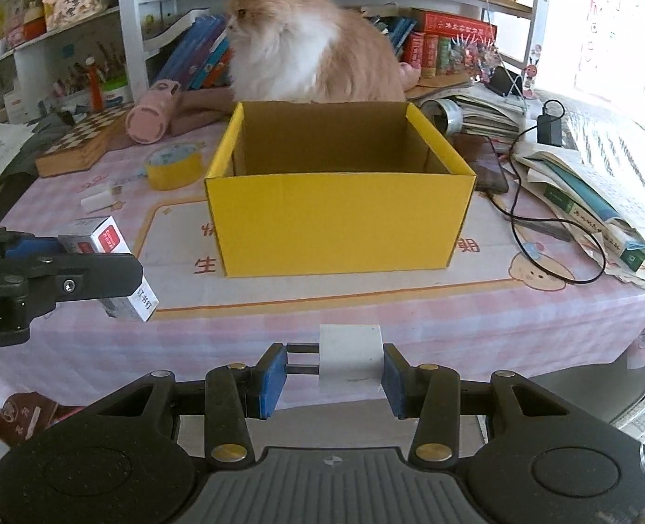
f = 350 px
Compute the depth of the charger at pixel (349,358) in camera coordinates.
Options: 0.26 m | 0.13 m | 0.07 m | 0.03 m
0.13 m
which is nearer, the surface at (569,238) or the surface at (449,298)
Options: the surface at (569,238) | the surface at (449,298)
the surface at (449,298)
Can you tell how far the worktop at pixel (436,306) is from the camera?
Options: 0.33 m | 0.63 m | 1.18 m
0.33 m
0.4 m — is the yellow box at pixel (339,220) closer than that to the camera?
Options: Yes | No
Yes
